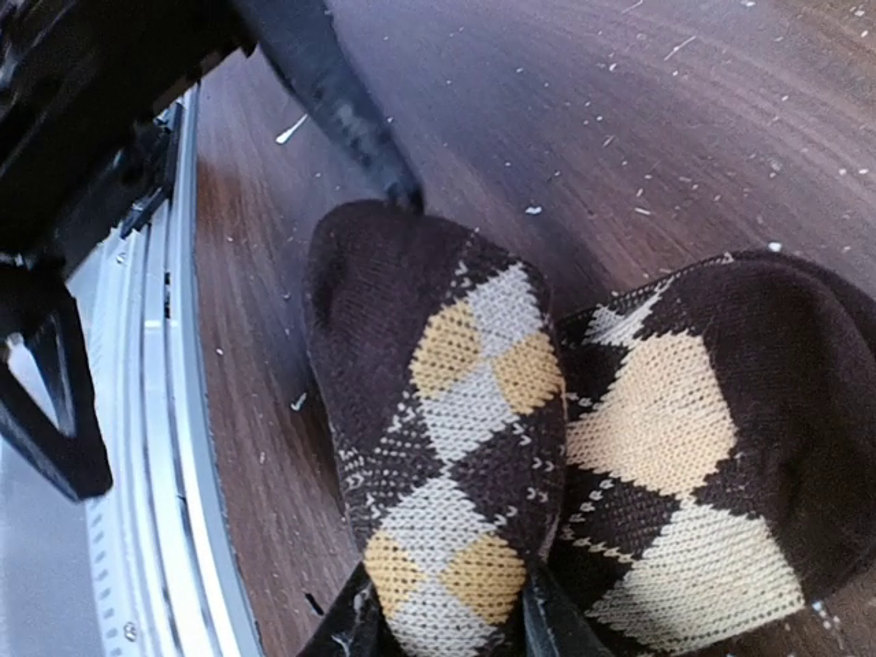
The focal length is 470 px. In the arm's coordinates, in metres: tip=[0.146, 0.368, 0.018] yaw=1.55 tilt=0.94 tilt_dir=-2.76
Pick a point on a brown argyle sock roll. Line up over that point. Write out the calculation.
Brown argyle sock roll: at (430, 334)
Going straight down, the gripper lands at: (483, 568)
Offset right in the picture ≈ 0.012 m (measured parallel to the ground, though from here the point appears left of the landing spot)
Offset up in the picture ≈ 0.043 m
Picture right, in the arm's axes = (cos(yaw), sin(yaw)) = (cos(1.55), sin(1.55)) = (0.021, 1.000)
Picture up, in the arm's axes = (-sin(yaw), cos(yaw)) = (-1.000, 0.021)
Move = offset right × picture right + offset up × picture up = 0.012 × (0.021, 1.000) + 0.043 × (-1.000, 0.021) = (-0.043, 0.013) m
New position = tip + move = (0.146, 0.368) + (-0.043, 0.013) = (0.103, 0.381) m
Distance to move = √((-0.043)² + 0.013²) = 0.045 m
Lined up before moving (within 0.02 m)? 0.045 ≥ 0.02, so no
